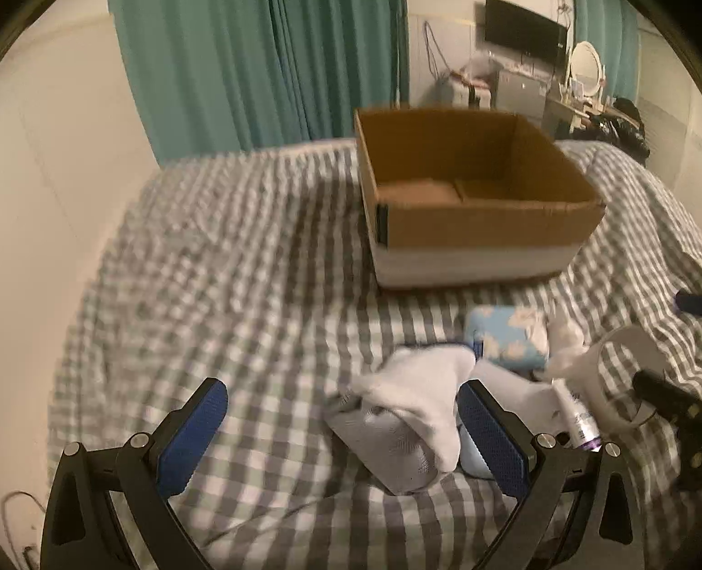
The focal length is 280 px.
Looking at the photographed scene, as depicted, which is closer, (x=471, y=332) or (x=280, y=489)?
(x=280, y=489)

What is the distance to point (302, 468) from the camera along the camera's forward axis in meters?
0.132

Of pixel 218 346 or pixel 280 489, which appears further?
pixel 218 346

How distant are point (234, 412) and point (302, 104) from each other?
7.221 feet

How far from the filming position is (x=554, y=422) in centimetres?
13.0

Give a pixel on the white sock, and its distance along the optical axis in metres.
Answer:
(417, 400), 0.137 metres

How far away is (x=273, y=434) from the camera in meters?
0.139

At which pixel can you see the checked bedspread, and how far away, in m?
(216, 272), 0.254 m

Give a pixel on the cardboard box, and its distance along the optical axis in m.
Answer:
(476, 191), 0.326 m

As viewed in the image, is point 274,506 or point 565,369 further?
point 565,369

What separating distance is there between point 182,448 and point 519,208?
21.8 cm

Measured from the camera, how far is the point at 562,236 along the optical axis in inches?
7.19

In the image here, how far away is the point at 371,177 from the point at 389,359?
0.130m

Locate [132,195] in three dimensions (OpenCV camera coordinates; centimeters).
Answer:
(-51.7, -22.7, 49.7)

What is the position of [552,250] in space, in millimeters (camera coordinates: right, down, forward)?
(174, -33, 196)

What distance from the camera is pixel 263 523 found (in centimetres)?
9.7

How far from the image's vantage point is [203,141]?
2.821ft

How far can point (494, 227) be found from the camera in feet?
0.579

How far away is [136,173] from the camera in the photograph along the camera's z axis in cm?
49.6

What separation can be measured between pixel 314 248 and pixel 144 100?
73.3cm
